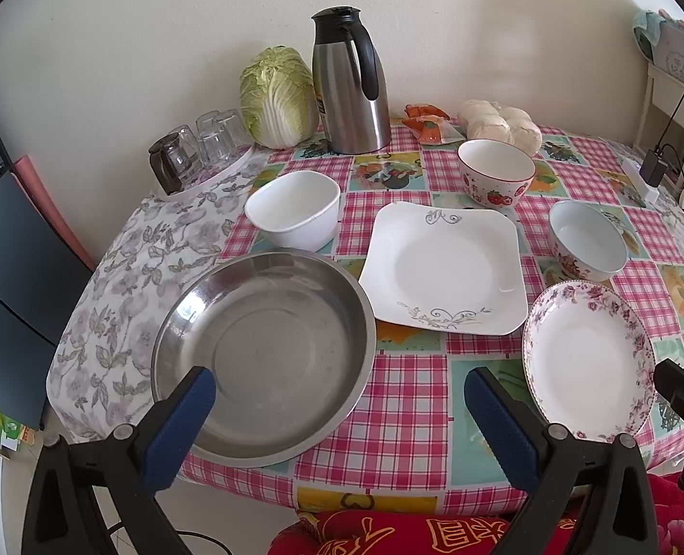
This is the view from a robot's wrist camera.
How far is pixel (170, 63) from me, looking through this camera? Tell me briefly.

Approximately 50.5 centimetres.

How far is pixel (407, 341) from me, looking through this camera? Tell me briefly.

Approximately 27.3 centimetres.

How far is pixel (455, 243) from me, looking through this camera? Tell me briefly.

Approximately 32.9 centimetres.

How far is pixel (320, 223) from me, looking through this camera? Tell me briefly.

Approximately 32.7 centimetres.

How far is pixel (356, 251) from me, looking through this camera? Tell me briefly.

Approximately 35.6 centimetres.

